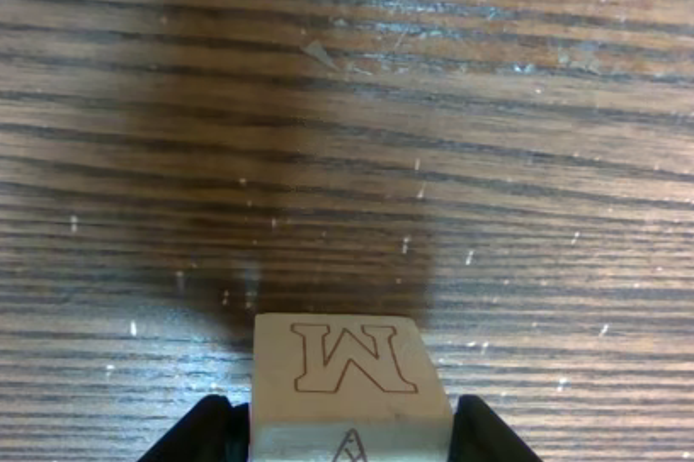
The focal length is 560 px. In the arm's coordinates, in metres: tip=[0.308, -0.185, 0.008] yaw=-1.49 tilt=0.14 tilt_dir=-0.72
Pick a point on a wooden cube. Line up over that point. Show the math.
Wooden cube: pixel (351, 410)
Where the gripper would land: (322, 427)
Gap right in the image: about 0.003 m
Gap up in the image: about 0.012 m
Image right, in the arm's axes = (cos(yaw), sin(yaw)) = (cos(-1.49), sin(-1.49)) = (0.081, -0.997)
Image up, in the arm's axes = (-sin(yaw), cos(yaw)) = (0.997, 0.081)
Move = gap right * image right + gap up * image up = 0.003 * (0.081, -0.997) + 0.012 * (0.997, 0.081) = (0.012, -0.002) m
New position = tip + move = (0.308, -0.185) + (0.012, -0.002) = (0.320, -0.187) m
Distance to move = sqrt(0.012^2 + (-0.002)^2) = 0.012 m
Already lined up (within 0.02 m)? 0.012 < 0.02, so yes
